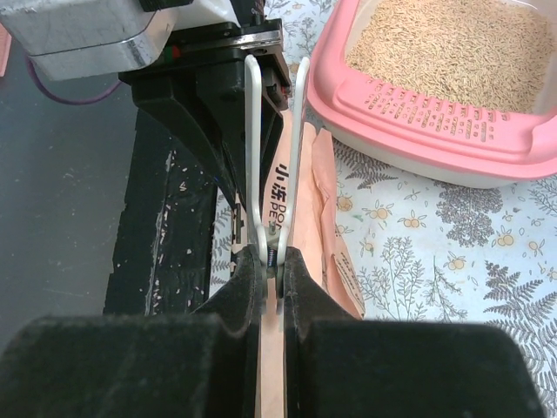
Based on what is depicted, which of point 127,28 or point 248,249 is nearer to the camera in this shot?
point 127,28

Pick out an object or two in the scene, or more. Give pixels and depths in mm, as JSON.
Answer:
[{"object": "white clip", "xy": [253, 157], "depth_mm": 129}]

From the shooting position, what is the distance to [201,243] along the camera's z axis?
1.335 feet

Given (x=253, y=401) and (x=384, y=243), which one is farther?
(x=384, y=243)

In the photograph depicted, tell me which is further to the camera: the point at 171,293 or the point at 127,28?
the point at 171,293

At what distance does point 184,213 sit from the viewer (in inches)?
16.72

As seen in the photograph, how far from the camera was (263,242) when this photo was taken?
0.132 m

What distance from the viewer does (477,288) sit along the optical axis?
13.63 inches

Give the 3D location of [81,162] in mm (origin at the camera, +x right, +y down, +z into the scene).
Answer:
(-277, -71, 475)

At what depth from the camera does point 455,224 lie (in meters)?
0.374

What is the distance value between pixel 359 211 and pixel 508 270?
164mm

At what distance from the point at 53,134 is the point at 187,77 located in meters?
0.454

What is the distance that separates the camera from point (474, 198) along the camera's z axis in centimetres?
38.2

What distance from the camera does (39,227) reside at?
445mm

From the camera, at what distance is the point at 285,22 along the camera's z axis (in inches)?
20.67

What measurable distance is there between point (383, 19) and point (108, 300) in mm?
517

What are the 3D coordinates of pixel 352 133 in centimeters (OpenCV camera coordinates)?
(7.3, -7.9, 34.1)

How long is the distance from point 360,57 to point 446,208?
228 millimetres
